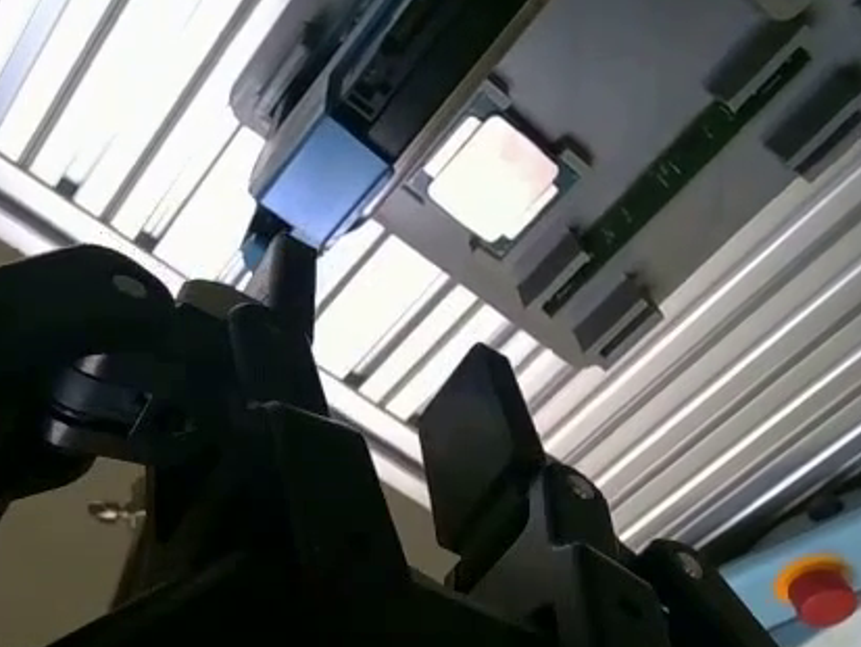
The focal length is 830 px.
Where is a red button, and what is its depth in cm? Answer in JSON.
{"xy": [822, 595], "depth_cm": 39.8}
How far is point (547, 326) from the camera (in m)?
0.374
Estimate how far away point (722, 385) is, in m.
0.403
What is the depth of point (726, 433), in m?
0.418
